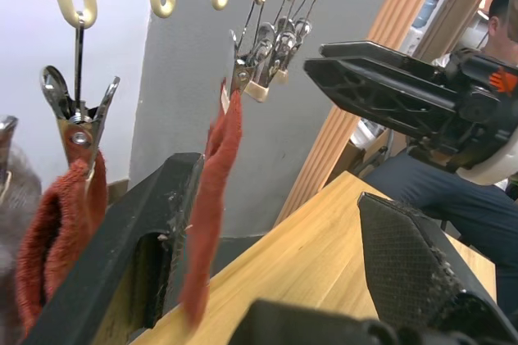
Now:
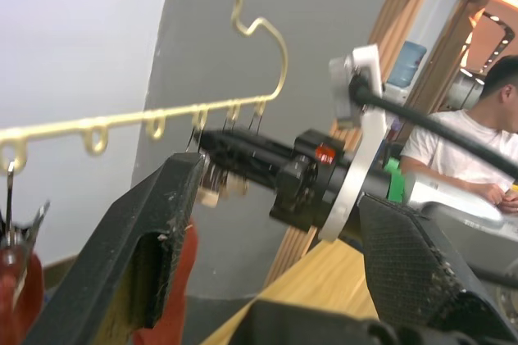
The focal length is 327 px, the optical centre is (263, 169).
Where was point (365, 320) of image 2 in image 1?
on the gripper
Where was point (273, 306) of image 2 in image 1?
on the gripper
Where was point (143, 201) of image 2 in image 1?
on the gripper
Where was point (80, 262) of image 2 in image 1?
on the gripper
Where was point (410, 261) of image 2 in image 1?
on the gripper
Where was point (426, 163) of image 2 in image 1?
hidden
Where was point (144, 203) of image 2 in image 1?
on the gripper
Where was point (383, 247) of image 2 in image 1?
on the gripper
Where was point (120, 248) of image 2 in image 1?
on the gripper
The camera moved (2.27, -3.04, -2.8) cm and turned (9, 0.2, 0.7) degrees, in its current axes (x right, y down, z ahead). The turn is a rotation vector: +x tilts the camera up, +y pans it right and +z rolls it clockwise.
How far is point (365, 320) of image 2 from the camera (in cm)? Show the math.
In image 1: it moves with the camera, so can't triangulate
Estimated depth ≈ 4.9 cm
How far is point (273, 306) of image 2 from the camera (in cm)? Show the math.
In image 1: it moves with the camera, so can't triangulate
Estimated depth ≈ 4.5 cm
